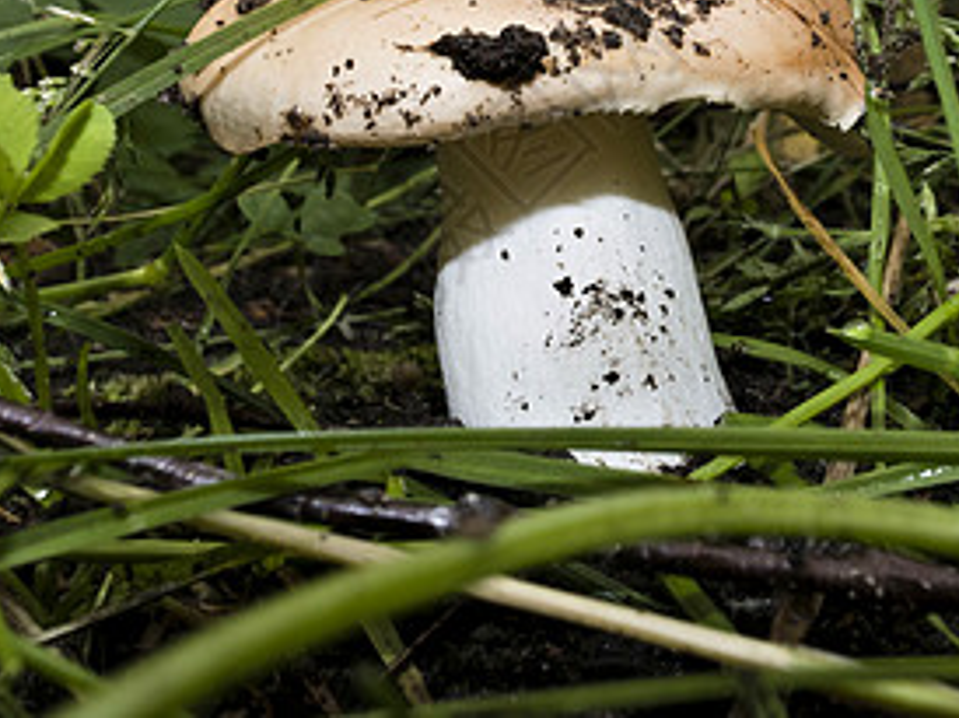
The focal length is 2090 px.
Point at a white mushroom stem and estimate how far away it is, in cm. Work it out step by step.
Pixel: (572, 288)
Edges: (509, 131), (642, 467)
Size in the image = √((642 − 509)² + (467 − 131)²) = 361 px
Physical size ≈ 5.0 cm
Depth = focal length × physical size / size in the image = 2090 × 5.0 / 361 = 28.9 cm
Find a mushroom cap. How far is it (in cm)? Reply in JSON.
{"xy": [540, 29], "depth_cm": 25.9}
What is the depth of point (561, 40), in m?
0.258
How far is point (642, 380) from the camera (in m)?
0.289
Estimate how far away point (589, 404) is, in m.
0.289
